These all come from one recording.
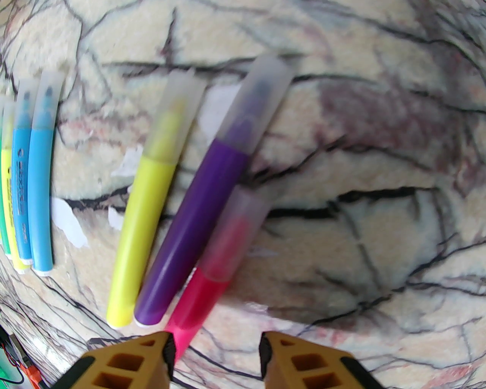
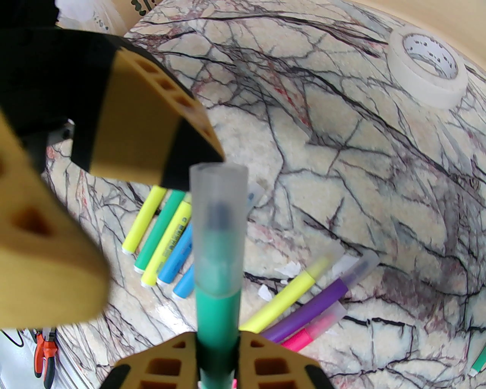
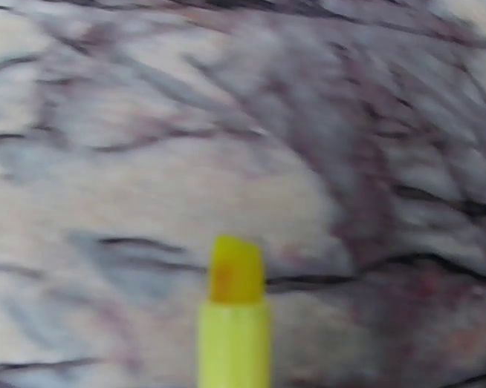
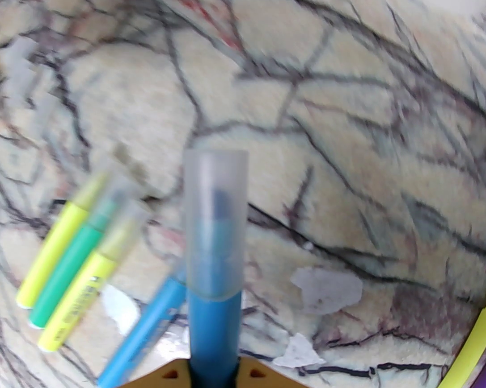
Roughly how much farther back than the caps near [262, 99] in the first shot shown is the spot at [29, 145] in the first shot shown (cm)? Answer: 4.0 centimeters
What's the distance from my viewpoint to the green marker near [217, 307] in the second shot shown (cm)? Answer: 7.0 centimeters
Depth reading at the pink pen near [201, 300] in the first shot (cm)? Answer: 9.8 centimeters
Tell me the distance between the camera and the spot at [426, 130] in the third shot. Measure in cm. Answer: 12.8 centimeters
